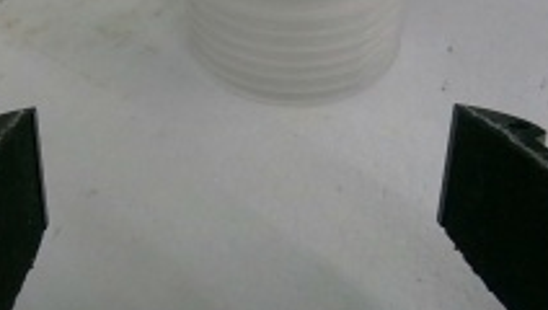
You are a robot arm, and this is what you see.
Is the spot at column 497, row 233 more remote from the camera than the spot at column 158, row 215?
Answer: no
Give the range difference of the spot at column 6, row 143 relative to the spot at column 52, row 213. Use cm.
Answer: -6.2
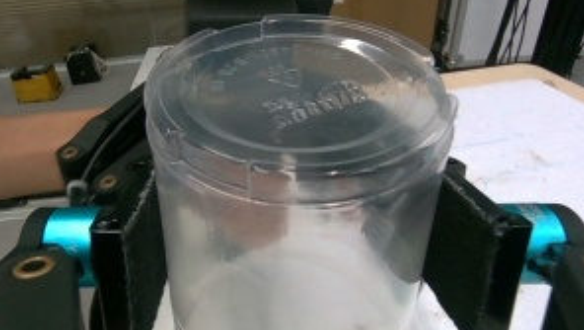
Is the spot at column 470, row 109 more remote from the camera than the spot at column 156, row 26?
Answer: no
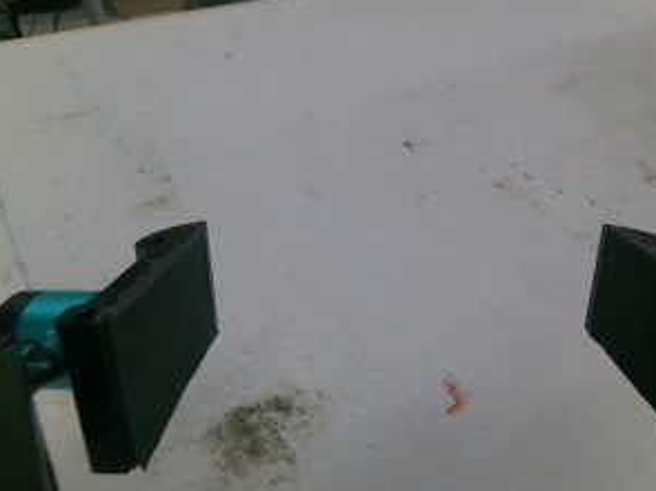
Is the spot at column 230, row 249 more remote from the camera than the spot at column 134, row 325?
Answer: yes
